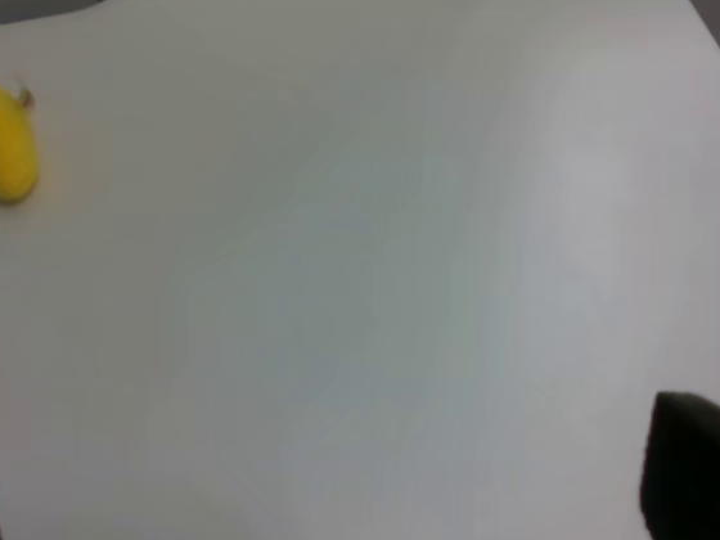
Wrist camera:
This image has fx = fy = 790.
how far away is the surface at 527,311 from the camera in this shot 16.7 in.
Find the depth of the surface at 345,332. 16.8 in.
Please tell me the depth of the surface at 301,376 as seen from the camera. 16.2 in.
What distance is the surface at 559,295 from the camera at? 16.9 in.
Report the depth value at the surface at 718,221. 17.6 in.
